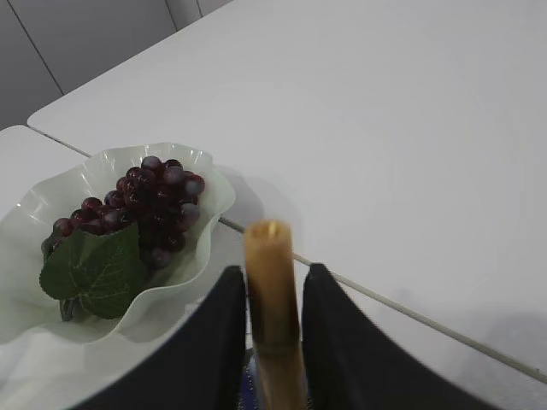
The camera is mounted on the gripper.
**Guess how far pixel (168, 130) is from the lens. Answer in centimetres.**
Around 55.8 centimetres.

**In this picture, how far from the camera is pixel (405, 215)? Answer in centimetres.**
The camera is 35.6 centimetres from pixel (405, 215).

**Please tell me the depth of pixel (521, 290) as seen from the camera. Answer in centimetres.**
Roughly 28.4 centimetres.

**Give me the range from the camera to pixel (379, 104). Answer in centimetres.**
About 49.3 centimetres.

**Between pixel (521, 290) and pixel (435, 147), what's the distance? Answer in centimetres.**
Around 17.0 centimetres.

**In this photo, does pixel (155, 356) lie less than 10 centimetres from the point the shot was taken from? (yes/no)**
Yes

